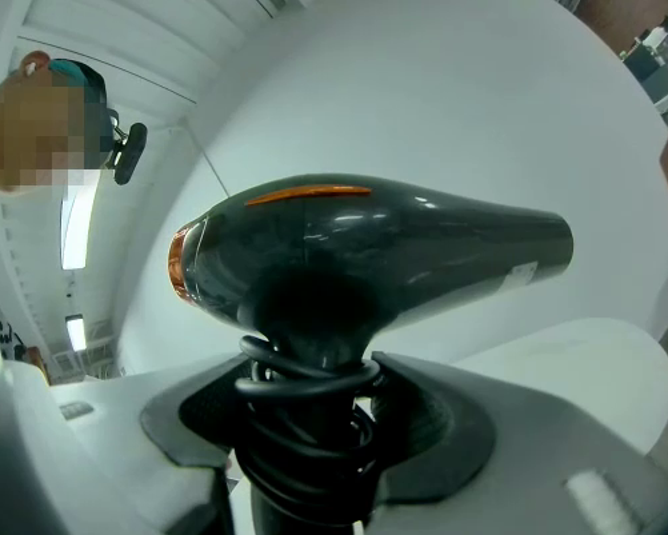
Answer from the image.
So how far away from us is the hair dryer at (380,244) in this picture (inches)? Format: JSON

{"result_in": 3.1}

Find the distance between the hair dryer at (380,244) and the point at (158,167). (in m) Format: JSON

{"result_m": 1.745}

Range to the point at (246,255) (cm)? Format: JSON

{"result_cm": 7.7}

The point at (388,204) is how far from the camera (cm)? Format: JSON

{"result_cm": 7.7}

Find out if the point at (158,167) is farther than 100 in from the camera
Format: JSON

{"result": false}

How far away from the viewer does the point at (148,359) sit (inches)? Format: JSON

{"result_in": 58.2}

